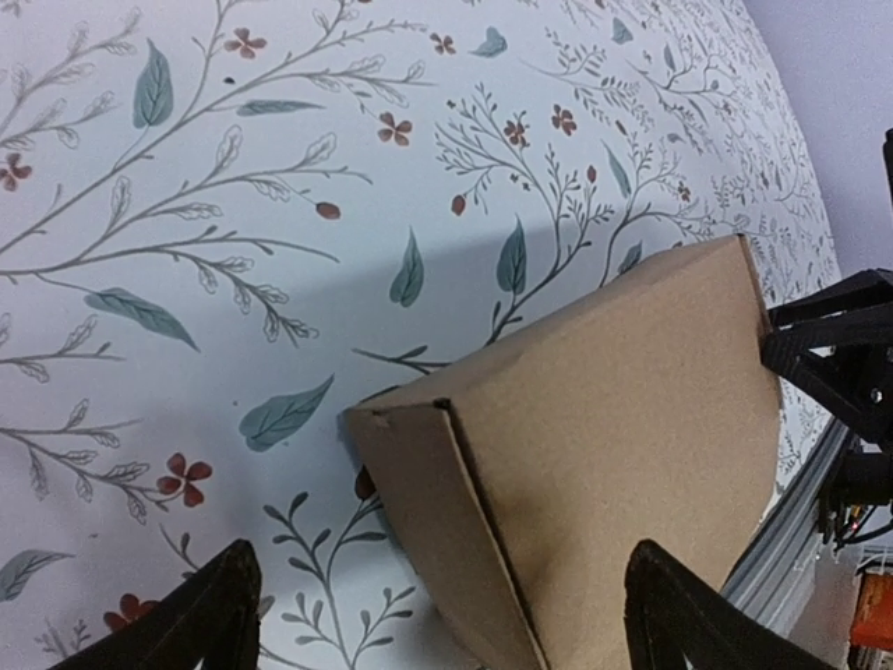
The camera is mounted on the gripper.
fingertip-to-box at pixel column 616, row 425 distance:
6 centimeters.
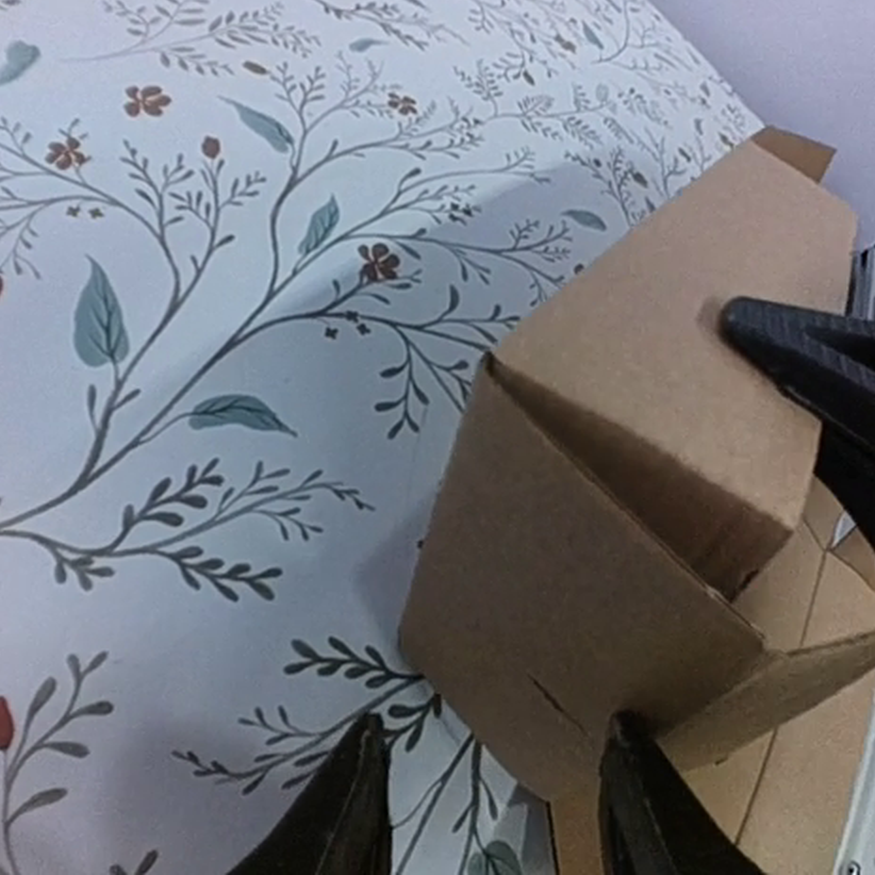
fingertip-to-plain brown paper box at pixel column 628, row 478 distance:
5 centimeters.
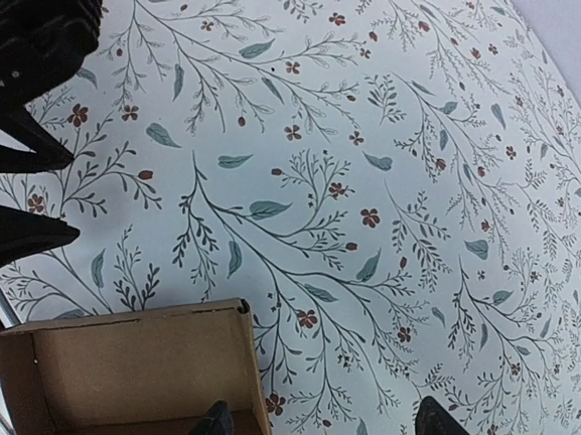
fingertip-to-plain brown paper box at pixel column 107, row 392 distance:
21 centimeters.
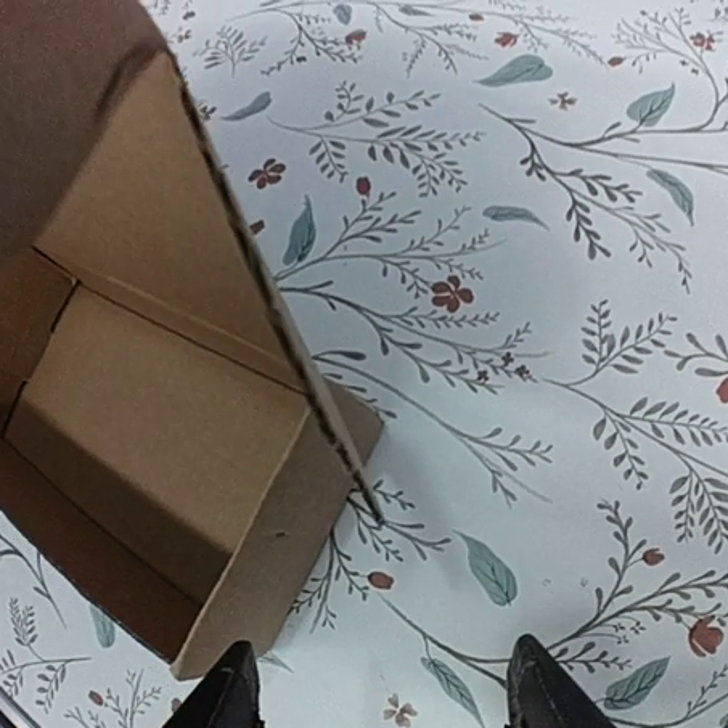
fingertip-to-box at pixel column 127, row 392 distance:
17 centimeters.
